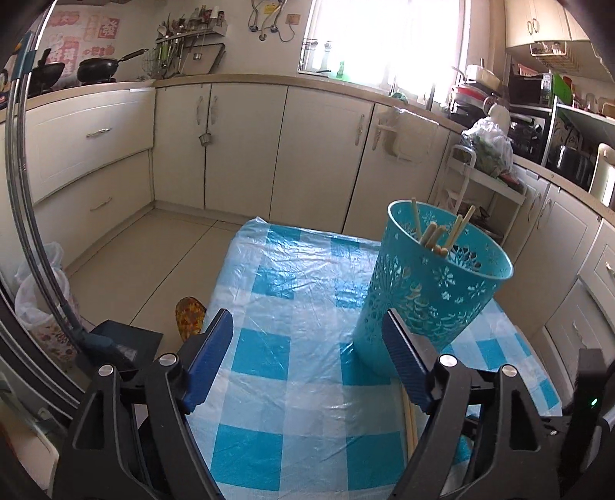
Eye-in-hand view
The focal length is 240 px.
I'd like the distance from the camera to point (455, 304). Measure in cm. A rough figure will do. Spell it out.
Fourteen centimetres

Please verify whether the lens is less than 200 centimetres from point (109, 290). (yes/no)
Yes

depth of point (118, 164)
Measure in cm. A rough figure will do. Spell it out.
Eighty-one centimetres

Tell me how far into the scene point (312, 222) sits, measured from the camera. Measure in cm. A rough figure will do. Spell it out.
One hundred seventeen centimetres

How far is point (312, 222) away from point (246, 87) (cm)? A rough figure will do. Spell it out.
Seventy-three centimetres

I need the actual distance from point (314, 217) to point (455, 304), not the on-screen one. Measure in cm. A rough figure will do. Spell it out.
One hundred three centimetres

